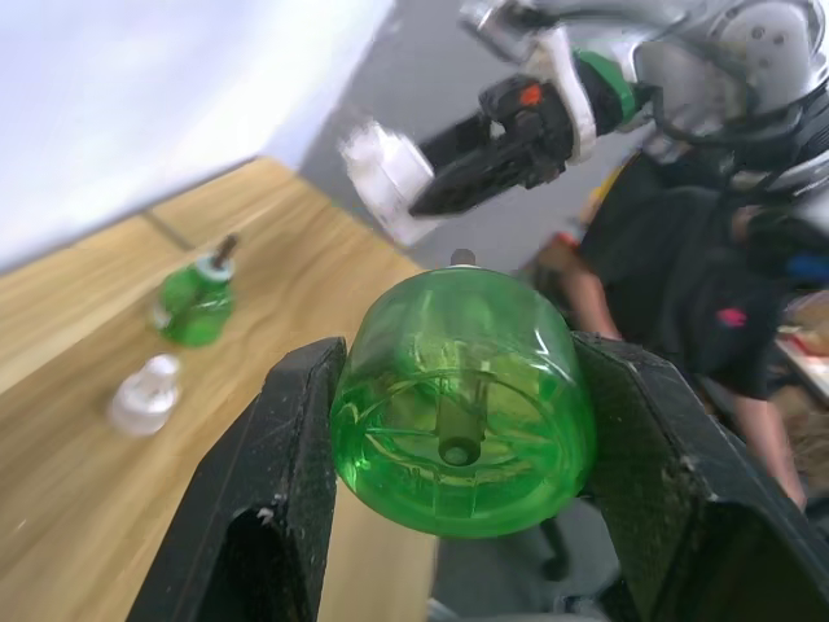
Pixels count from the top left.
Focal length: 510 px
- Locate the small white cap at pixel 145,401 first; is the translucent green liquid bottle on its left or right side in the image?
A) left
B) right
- B
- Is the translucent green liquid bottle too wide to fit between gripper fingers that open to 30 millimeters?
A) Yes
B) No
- A
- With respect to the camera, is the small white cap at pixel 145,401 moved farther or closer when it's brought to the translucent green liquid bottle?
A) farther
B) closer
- B
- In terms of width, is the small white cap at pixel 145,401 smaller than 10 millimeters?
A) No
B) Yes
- A
